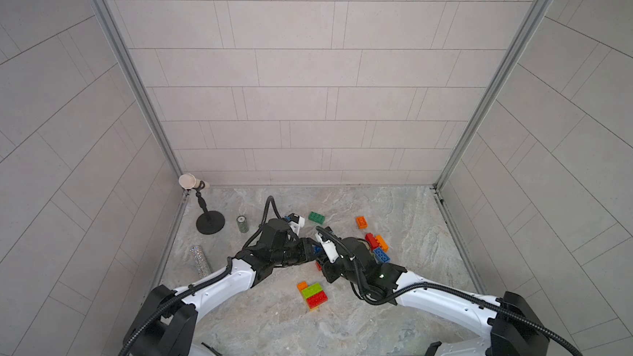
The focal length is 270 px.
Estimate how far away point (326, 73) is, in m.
0.874
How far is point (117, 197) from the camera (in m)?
0.821
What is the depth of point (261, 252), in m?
0.663
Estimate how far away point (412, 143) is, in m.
1.082
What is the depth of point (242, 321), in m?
0.836
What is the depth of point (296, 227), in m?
0.771
